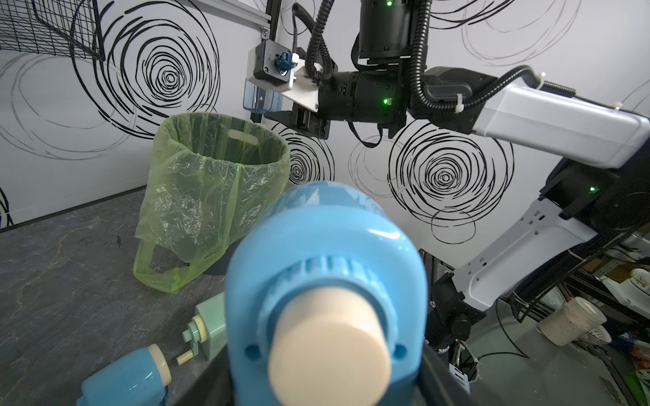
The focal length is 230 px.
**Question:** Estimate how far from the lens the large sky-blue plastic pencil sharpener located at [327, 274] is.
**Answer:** Its depth is about 5.5 cm.

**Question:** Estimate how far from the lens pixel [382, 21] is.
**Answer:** Its depth is about 22.9 cm.

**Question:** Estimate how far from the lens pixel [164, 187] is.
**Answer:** Its depth is about 29.6 cm.

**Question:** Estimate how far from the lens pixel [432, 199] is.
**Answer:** Its depth is about 69.3 cm.

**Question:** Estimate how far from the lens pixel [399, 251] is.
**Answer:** Its depth is about 6.0 cm.

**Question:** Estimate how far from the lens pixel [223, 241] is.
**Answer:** Its depth is about 34.7 cm.

